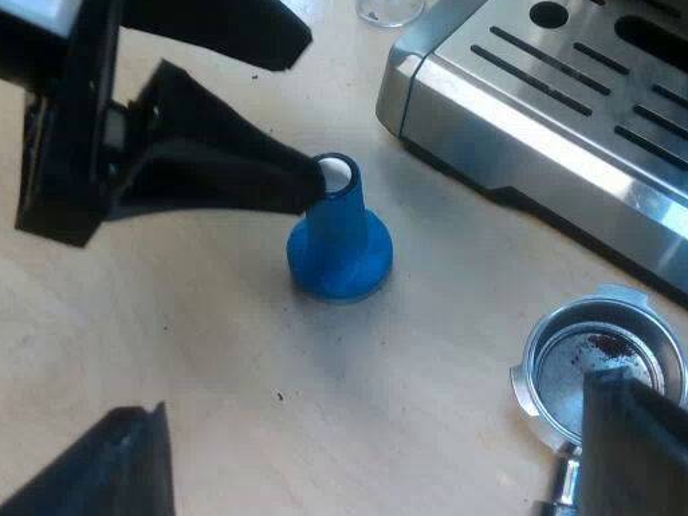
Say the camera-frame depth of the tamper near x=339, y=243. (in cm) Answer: about 36 centimeters
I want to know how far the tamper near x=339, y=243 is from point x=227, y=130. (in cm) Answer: about 12 centimeters
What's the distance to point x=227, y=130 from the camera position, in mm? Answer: about 254 millimeters
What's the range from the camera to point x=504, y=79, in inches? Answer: about 15 inches
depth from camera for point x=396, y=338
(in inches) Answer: about 15 inches
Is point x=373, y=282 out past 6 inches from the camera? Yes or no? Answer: yes
